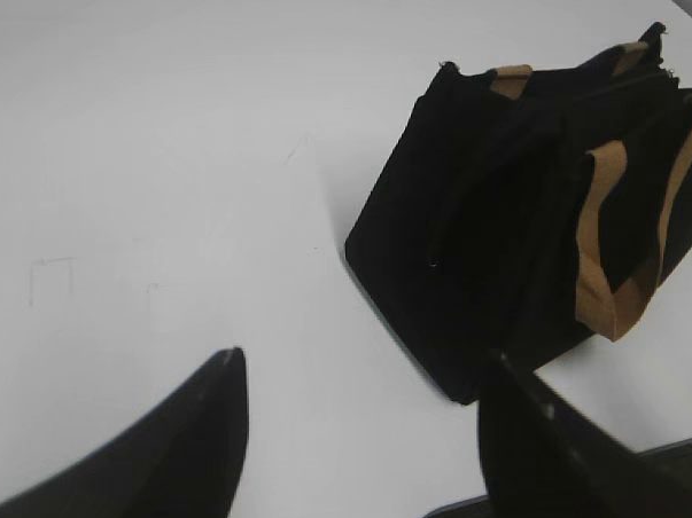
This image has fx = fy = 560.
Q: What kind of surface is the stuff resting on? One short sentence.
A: It's resting on a plain white tabletop with a few faint marks.
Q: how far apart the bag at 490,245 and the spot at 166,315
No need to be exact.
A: 0.19 metres
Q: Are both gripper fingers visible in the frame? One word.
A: Yes
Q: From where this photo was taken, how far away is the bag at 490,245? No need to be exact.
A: 0.31 metres
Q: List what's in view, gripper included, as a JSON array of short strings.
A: ["black fabric bag with tan straps", "white tabletop", "two dark gripper fingers"]
